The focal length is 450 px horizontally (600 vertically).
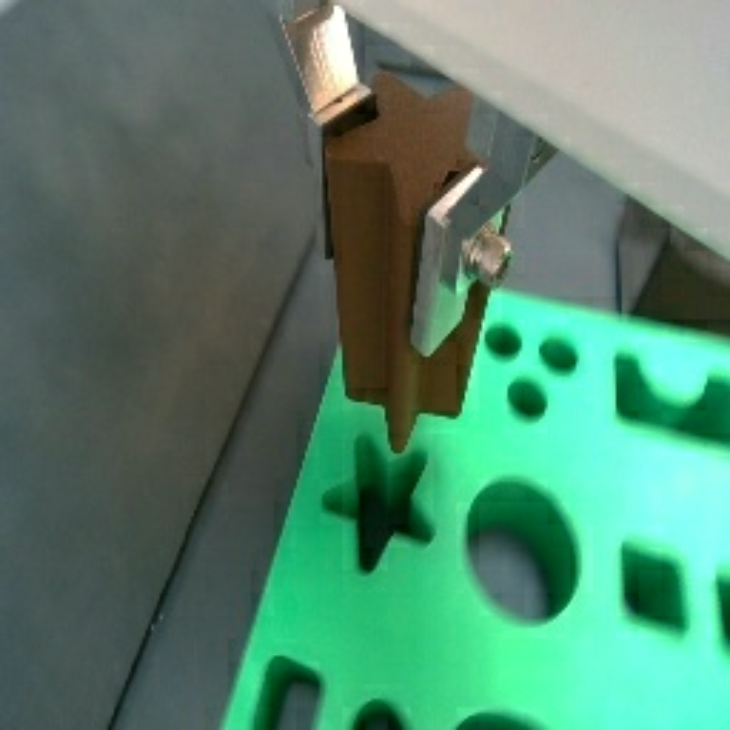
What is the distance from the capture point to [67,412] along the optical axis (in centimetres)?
23.0

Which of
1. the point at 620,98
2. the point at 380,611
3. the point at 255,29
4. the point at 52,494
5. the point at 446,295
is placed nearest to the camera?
the point at 620,98

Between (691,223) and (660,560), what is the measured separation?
187mm

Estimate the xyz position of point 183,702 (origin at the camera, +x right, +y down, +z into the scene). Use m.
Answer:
(-0.089, 0.129, 0.227)

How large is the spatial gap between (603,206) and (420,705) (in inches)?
13.54

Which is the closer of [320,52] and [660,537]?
[320,52]

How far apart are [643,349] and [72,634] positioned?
323 millimetres

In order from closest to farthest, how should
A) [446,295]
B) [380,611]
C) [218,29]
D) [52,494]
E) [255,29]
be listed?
[446,295], [380,611], [52,494], [218,29], [255,29]

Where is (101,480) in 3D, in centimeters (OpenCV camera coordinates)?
(-13.6, 4.5, 23.6)

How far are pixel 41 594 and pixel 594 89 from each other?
0.26 m

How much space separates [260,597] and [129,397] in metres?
0.11

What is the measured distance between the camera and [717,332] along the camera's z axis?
0.28 m

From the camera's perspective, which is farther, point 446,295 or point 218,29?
point 218,29

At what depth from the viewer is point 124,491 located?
24.3 cm

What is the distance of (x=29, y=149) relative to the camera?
23.7 centimetres

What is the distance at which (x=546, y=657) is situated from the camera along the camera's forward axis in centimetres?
18.6

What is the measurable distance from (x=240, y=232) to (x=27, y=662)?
8.90 inches

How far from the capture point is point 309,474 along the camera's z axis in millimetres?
230

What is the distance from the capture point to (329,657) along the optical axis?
0.19 metres

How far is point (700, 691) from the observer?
0.18 m

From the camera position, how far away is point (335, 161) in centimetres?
12.3

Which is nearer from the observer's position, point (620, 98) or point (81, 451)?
point (620, 98)

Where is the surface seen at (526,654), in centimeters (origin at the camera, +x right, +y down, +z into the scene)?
(7.2, 9.1, 18.7)
